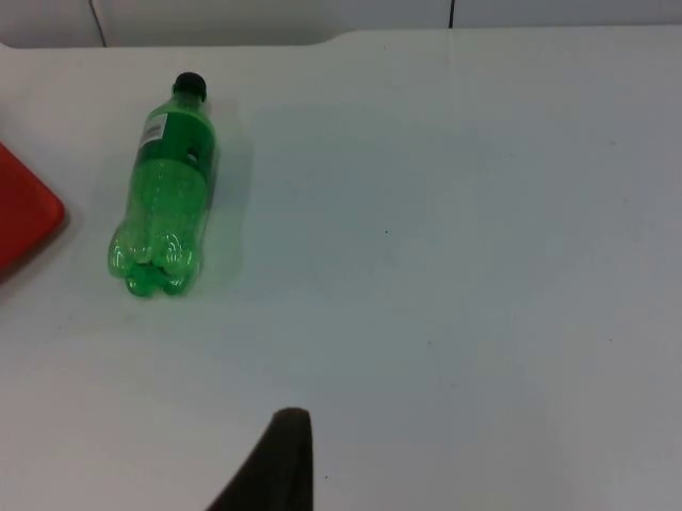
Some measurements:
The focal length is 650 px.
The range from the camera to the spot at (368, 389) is 43.7 centimeters.
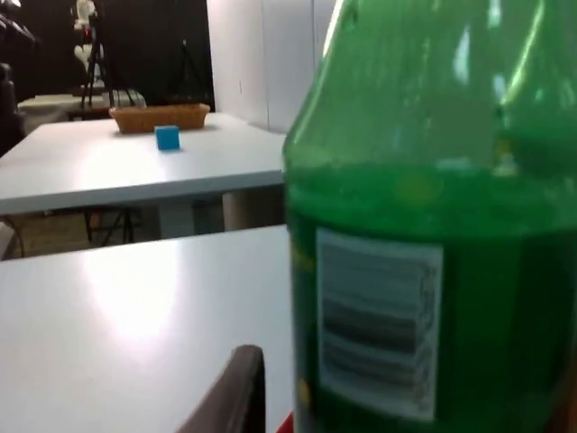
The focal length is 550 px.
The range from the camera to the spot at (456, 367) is 8.9 centimeters.
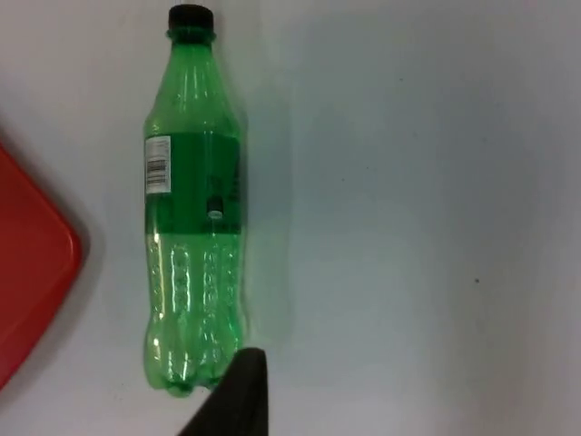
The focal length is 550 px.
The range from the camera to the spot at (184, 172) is 32.7 centimeters.
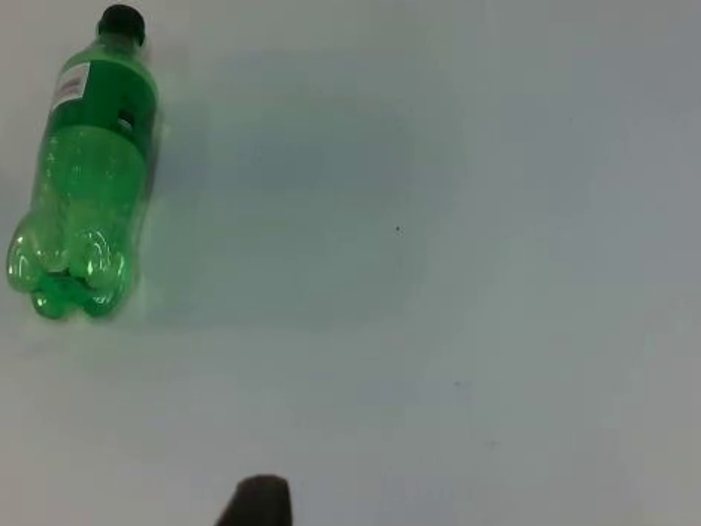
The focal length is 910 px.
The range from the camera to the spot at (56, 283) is 46.4 centimeters.
